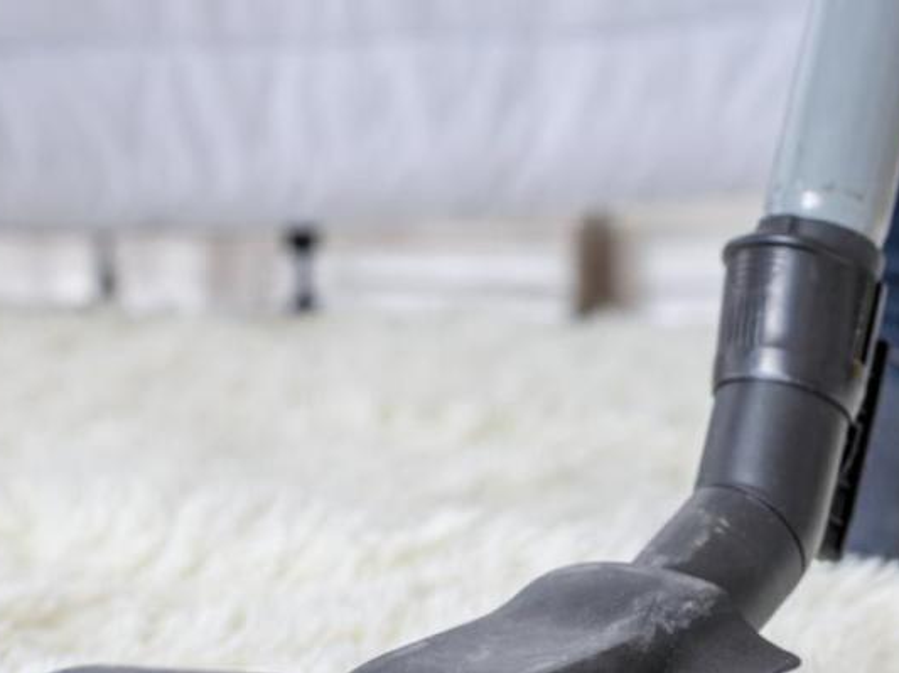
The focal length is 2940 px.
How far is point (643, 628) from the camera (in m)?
0.803
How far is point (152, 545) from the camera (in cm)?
122.0
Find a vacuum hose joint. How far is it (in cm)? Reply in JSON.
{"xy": [780, 410], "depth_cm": 90.2}
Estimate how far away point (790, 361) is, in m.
0.904
